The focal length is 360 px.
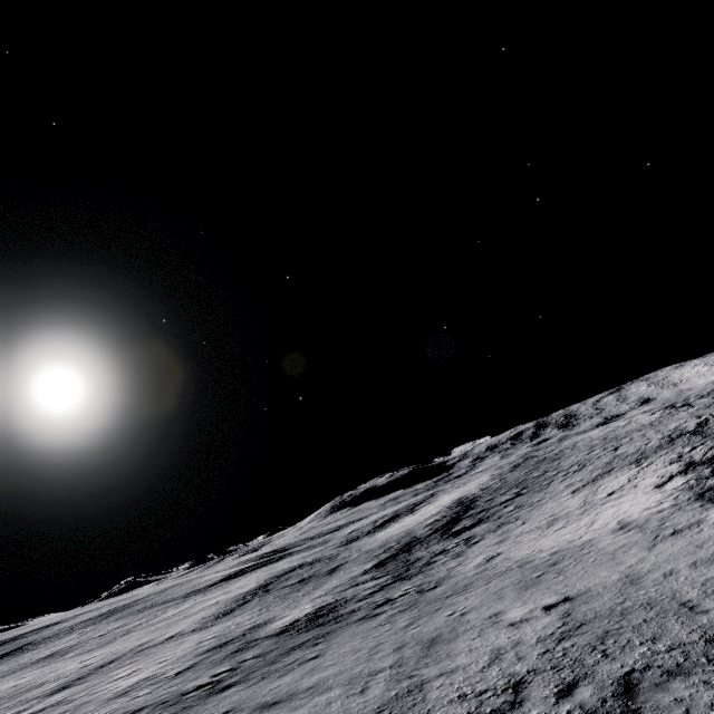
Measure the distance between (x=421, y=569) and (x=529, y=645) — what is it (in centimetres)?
1305

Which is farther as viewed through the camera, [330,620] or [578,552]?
[330,620]

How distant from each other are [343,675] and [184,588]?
179 feet

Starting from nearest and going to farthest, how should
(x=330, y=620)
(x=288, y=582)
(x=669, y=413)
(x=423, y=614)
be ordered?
(x=423, y=614) < (x=330, y=620) < (x=288, y=582) < (x=669, y=413)

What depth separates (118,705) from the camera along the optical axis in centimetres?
1402

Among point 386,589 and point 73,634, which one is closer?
point 386,589

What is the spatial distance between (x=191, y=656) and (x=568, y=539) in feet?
62.8

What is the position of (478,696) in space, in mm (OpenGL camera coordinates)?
(2633, -7389, -7766)

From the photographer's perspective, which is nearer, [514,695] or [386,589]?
[514,695]

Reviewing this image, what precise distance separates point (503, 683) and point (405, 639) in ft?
15.6

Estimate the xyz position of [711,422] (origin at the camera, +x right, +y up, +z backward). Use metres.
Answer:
(27.35, -5.04, -27.56)

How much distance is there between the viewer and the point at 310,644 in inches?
558

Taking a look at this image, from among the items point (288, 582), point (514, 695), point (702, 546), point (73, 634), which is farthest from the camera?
point (73, 634)

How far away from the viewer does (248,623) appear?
2108 centimetres

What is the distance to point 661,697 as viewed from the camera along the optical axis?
6.12 meters

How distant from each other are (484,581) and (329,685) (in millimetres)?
7759

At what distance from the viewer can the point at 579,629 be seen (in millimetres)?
8984

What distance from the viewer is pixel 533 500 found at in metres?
27.3

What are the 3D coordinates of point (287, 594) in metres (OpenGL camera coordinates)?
(-5.08, -17.26, -25.98)

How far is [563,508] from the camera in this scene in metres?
22.5

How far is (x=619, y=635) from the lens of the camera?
8.23 metres

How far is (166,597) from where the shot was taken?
4941 cm

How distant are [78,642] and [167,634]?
76.0 feet
